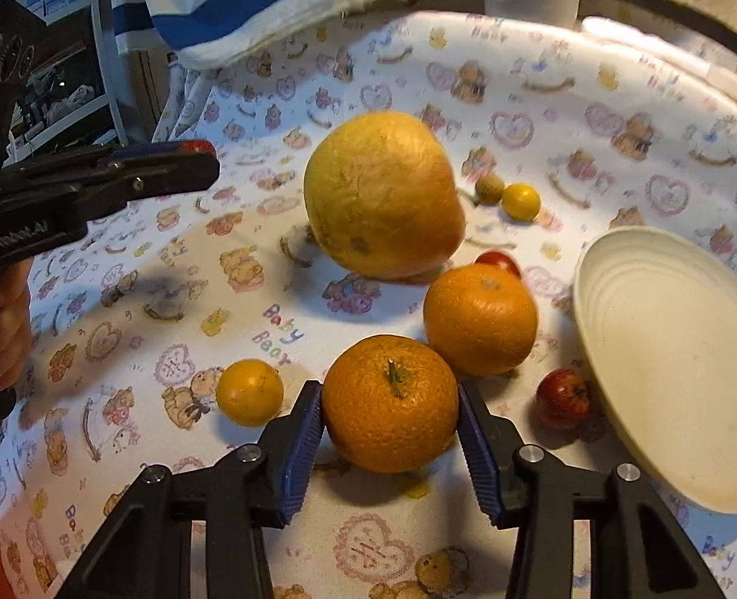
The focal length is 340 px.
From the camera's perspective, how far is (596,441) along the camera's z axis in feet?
0.38

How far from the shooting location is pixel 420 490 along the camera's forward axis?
0.11 metres

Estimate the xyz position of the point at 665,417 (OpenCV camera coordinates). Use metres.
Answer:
(0.144, 0.058, 0.109)

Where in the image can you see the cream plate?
(687, 371)

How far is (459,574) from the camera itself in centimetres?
8.7

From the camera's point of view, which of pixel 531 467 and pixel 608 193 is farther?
pixel 608 193

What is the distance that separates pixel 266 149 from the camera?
0.35 meters

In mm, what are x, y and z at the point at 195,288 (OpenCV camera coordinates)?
(-111, -7, 197)

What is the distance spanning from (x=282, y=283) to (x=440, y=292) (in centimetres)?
9.9

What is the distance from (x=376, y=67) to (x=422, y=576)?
35.0 cm

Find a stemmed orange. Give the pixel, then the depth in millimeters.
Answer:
(390,404), 97 millimeters

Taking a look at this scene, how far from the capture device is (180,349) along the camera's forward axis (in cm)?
16.4

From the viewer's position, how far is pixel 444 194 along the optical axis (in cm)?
13.6

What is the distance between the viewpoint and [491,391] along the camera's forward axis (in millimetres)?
138

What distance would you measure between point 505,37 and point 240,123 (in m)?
0.35

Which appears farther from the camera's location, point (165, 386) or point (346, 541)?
point (165, 386)

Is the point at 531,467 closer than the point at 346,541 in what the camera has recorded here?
Yes

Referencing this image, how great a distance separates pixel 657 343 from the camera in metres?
0.14

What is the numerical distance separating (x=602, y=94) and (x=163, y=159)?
0.26m

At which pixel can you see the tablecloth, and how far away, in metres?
(637, 112), 0.144 metres
